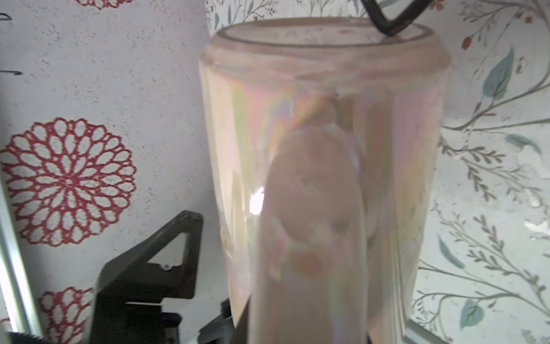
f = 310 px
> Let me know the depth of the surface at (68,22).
About 0.537 m.
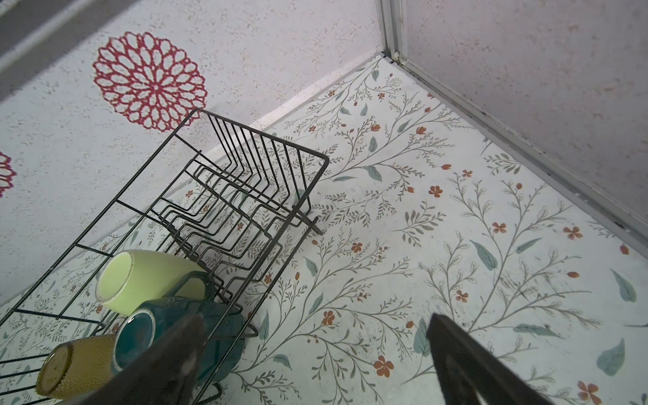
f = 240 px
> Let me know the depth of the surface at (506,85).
About 0.341 m.
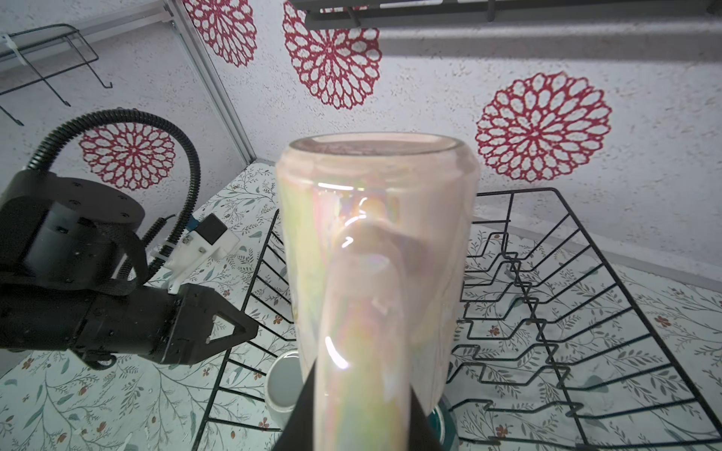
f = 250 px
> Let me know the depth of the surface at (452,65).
About 0.389 m.
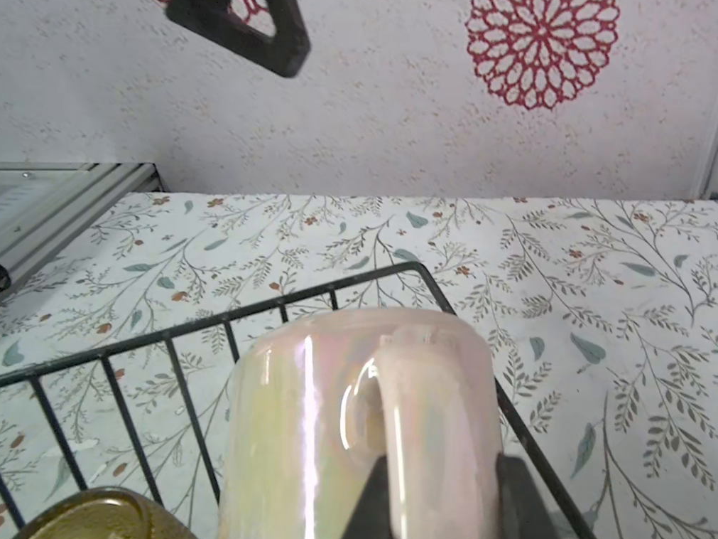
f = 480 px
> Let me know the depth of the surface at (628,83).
About 0.490 m.
